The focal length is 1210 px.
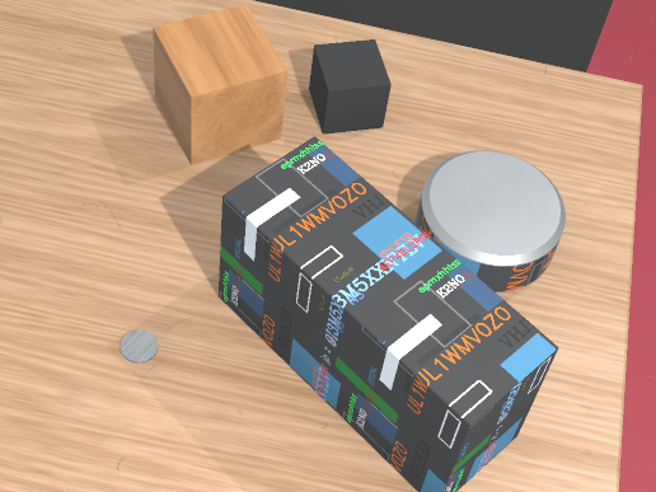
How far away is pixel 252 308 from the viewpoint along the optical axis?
0.658 metres

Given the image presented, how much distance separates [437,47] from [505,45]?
1.257ft

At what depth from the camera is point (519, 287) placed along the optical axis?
0.703m

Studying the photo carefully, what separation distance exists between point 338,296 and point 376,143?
0.677ft

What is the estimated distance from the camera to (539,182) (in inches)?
28.05

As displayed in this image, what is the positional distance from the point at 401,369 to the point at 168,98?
10.32 inches

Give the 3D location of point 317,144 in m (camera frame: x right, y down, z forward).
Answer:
(-0.006, -0.053, 0.637)

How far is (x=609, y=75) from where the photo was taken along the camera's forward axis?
6.599ft

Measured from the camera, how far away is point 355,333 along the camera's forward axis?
1.914ft

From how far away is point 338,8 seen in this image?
1.193 meters

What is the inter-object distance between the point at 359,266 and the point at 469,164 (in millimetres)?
152

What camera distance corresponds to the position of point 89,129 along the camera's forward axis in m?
0.749

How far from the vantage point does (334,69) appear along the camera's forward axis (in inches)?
29.32

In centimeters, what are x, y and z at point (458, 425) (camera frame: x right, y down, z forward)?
(6.0, 8.2, 55.5)
